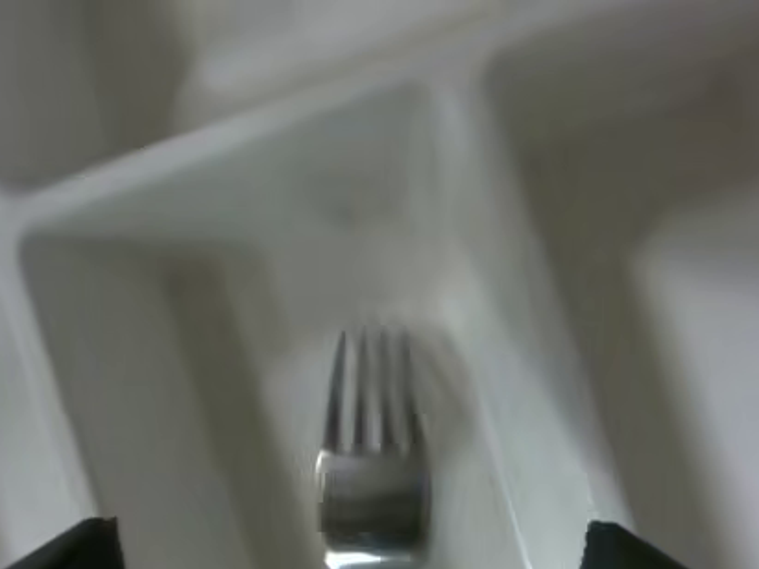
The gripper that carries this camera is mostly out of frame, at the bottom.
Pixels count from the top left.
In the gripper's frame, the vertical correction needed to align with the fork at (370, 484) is 0.024 metres down.
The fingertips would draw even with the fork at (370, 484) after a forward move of 0.045 metres.
